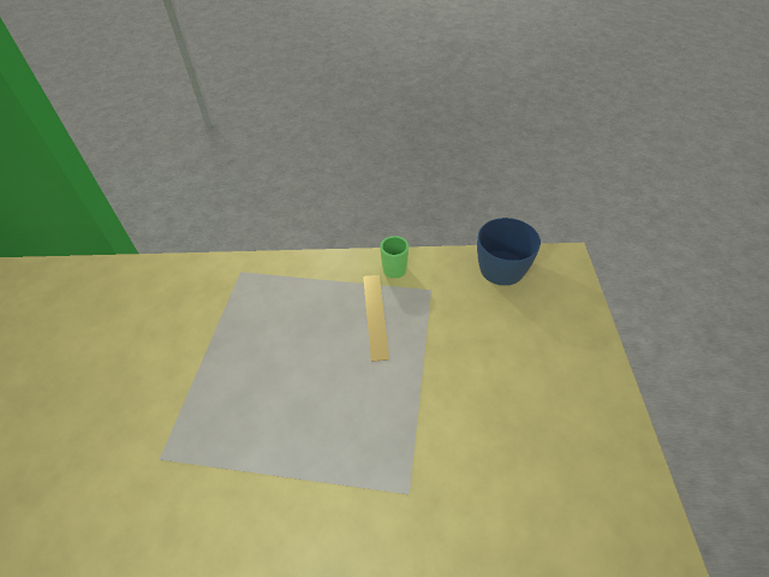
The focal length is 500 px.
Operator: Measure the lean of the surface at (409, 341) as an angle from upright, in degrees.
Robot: 90 degrees.
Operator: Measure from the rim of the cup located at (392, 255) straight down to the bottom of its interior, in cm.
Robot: 6.6 cm.
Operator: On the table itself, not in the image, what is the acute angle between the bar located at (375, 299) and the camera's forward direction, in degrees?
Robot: 4 degrees.
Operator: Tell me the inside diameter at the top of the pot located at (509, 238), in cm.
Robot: 11.2 cm.
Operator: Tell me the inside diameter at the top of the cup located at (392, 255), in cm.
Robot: 4.6 cm.
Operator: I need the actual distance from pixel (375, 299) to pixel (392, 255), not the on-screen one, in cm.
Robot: 9.2 cm.
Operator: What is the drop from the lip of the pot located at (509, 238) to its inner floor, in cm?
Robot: 7.9 cm.
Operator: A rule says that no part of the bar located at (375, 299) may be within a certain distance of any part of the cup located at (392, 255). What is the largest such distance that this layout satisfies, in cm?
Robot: 1.1 cm.
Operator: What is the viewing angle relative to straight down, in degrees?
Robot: 40 degrees.
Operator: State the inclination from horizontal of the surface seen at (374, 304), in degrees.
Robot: 0 degrees.
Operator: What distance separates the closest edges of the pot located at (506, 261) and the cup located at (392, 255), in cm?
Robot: 13.2 cm.
